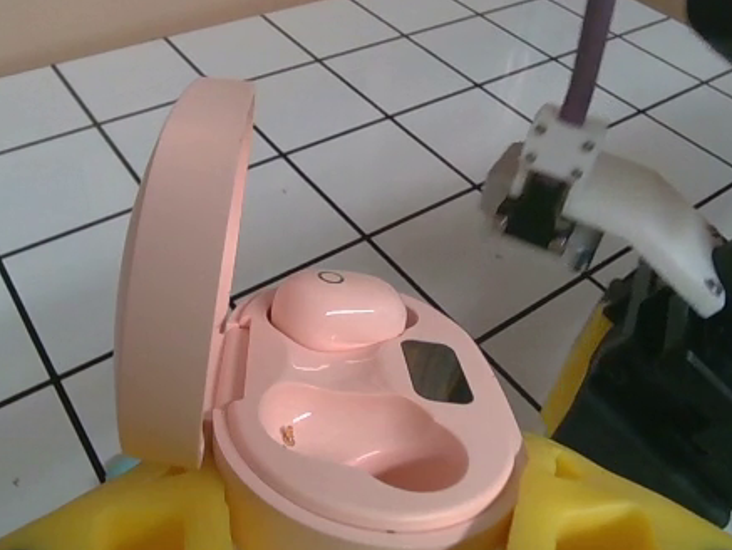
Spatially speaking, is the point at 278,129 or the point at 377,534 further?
the point at 278,129

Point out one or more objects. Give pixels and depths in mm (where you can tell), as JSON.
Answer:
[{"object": "lid", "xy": [183, 270], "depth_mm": 65}, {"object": "open pink charging case", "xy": [381, 478]}]

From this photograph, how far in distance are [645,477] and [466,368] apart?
0.146m

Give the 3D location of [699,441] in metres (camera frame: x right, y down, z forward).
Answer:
(0.093, 0.046, 0.189)

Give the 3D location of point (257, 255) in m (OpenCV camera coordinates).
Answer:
(-0.067, -0.012, 0.406)

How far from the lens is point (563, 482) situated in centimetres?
7.7

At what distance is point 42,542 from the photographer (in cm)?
6.5

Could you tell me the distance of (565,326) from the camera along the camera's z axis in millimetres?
394

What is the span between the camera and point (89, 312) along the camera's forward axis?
1.191ft

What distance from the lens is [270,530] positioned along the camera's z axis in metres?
0.072

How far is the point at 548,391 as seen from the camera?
1.186 ft

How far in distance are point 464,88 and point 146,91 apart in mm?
265

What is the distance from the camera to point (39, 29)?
20.18 inches

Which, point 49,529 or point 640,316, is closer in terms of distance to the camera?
point 49,529

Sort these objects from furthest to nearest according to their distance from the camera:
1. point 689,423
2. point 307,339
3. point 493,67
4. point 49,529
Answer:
point 493,67
point 689,423
point 307,339
point 49,529

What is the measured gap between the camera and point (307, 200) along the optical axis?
446 mm

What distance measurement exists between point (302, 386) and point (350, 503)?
0.069ft

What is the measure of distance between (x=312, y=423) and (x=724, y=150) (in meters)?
0.558
